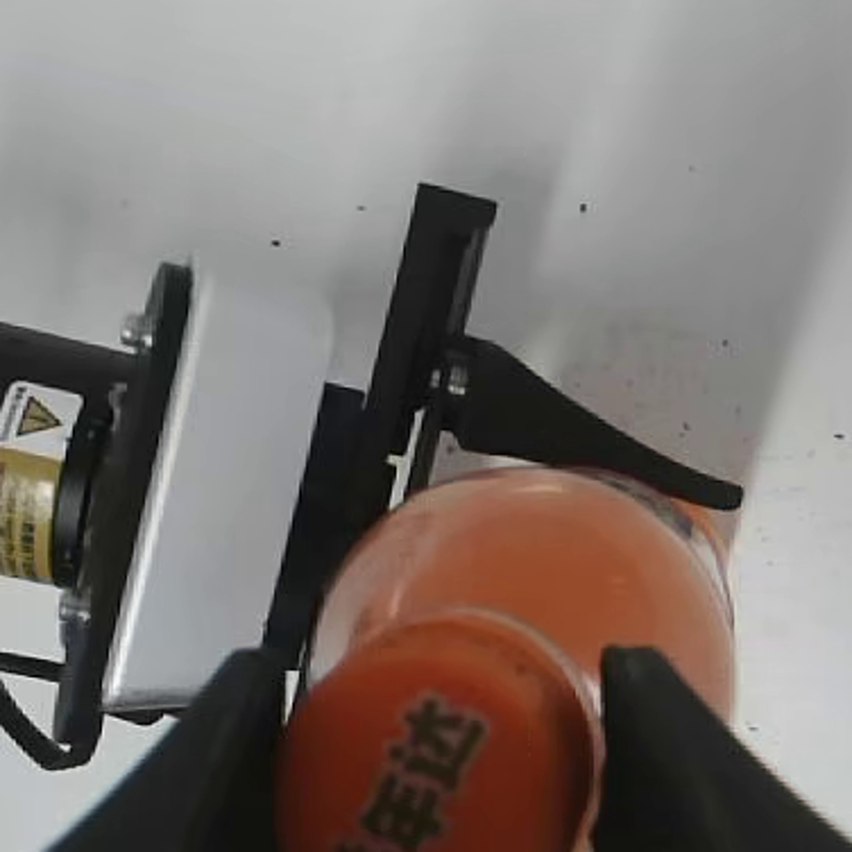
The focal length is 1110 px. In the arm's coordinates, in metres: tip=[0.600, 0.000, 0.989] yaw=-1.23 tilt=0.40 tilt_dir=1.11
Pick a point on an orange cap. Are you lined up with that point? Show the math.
Orange cap: pixel (436, 776)
Going straight down, the gripper lands at: (447, 731)
Gap right in the image: about 0.005 m
Gap up in the image: about 0.003 m
Image right, in the arm's axes = (cos(yaw), sin(yaw)) = (cos(-1.23), sin(-1.23)) = (0.334, -0.942)
Image up, in the arm's axes = (-sin(yaw), cos(yaw)) = (0.942, 0.334)
Move = gap right * image right + gap up * image up = 0.005 * (0.334, -0.942) + 0.003 * (0.942, 0.334) = (0.004, -0.004) m
Goal = tip + move = (0.600, 0.000) + (0.004, -0.004) = (0.604, -0.004) m
Distance to move = sqrt(0.004^2 + (-0.004)^2) = 0.006 m
Lined up (within 0.02 m)? 0.006 < 0.02, so yes
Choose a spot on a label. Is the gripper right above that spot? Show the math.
Label: pixel (37, 415)
Going straight down, the gripper lands at: (447, 731)
Gap right in the image: about -0.109 m
Gap up in the image: about 0.026 m
Image right, in the arm's axes = (cos(yaw), sin(yaw)) = (cos(-1.23), sin(-1.23)) = (0.334, -0.942)
Image up, in the arm's axes = (-sin(yaw), cos(yaw)) = (0.942, 0.334)
Move = gap right * image right + gap up * image up = -0.109 * (0.334, -0.942) + 0.026 * (0.942, 0.334) = (-0.012, 0.111) m
Goal = tip + move = (0.600, 0.000) + (-0.012, 0.111) = (0.588, 0.111) m
Distance to move = sqrt((-0.012)^2 + 0.111^2) = 0.112 m
Lined up (within 0.02 m)? 0.112 >= 0.02, so no
